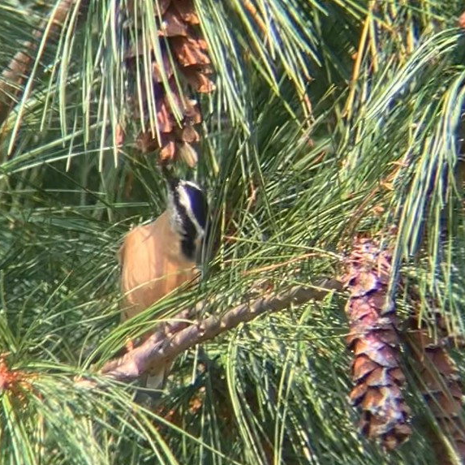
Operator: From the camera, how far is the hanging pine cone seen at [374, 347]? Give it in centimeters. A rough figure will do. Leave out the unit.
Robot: 75
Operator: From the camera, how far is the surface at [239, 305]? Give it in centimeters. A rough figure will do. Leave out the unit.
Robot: 81
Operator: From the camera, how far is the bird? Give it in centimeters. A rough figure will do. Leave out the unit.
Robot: 101
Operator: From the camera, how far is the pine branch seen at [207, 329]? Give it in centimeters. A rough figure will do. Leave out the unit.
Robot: 82
